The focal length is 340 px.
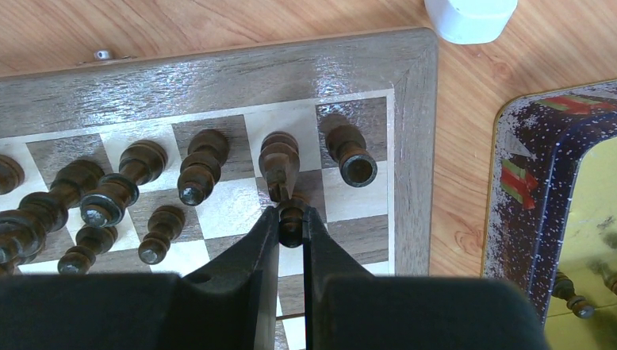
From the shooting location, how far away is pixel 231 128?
5.73 inches

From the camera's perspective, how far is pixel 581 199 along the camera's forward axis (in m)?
0.20

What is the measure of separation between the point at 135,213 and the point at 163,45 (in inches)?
3.09

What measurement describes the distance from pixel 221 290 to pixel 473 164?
17.3 cm

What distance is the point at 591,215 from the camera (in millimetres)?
211

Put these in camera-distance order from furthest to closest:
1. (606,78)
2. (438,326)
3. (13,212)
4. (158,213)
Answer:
(606,78)
(158,213)
(13,212)
(438,326)

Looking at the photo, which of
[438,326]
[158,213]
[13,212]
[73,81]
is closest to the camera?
[438,326]

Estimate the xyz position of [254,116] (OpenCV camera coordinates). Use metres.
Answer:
(-0.023, -0.025, 0.144)

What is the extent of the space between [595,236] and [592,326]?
0.235 ft

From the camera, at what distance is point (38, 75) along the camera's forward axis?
0.13 metres

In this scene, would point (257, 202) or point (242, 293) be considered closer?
point (242, 293)

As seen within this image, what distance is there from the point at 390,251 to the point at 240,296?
13.3cm

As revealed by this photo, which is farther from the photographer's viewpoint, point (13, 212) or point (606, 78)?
point (606, 78)

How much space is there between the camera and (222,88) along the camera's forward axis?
138 millimetres

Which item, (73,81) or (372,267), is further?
(372,267)

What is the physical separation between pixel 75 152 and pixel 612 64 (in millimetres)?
262

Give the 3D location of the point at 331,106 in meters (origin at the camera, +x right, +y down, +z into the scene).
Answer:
(0.010, -0.029, 0.145)

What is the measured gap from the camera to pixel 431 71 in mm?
142

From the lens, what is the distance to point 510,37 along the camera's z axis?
163 millimetres

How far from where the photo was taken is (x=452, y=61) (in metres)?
0.17

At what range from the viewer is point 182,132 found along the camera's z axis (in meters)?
0.14

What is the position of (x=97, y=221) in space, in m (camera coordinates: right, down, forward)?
(-0.067, 0.015, 0.107)

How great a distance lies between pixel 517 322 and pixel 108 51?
17.0 centimetres
